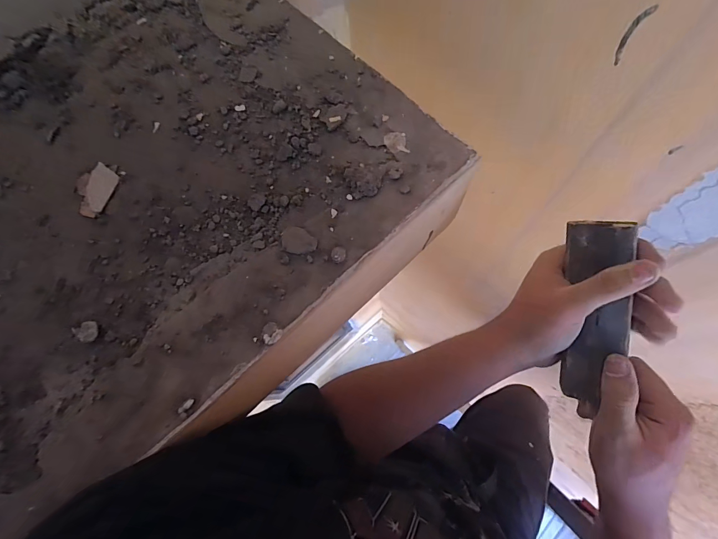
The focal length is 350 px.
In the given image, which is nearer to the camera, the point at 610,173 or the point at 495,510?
the point at 610,173

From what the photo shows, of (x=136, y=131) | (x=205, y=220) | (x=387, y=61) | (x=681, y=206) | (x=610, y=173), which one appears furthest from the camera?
(x=387, y=61)

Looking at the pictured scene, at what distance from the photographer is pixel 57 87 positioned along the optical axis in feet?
0.922

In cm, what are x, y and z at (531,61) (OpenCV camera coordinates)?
(15.9, -19.2, 32.0)

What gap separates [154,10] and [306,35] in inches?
5.62

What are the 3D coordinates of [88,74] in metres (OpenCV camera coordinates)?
(-0.220, -0.159, 0.291)

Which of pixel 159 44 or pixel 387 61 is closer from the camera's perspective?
pixel 159 44

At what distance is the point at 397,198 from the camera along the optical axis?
0.239 metres

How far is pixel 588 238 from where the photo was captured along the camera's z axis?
0.804ft

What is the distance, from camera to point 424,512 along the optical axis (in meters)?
0.279

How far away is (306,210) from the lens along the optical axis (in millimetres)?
239

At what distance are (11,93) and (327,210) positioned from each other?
26.9cm

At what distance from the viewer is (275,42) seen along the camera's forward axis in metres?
0.288

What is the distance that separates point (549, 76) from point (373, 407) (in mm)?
344

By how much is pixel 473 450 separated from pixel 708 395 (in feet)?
1.085

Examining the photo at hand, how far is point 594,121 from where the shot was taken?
0.309 meters

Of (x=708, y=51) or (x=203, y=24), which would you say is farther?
(x=203, y=24)

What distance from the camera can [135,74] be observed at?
28.7 cm

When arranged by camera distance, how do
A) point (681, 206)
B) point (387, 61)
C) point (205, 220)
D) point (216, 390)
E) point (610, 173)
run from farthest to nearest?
point (387, 61)
point (610, 173)
point (681, 206)
point (205, 220)
point (216, 390)

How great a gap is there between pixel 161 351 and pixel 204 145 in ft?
0.491

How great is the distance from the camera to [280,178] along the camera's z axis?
0.250 m

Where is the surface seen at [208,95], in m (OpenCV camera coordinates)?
(-0.117, -0.136, 0.277)

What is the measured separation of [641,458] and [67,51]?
0.539 meters
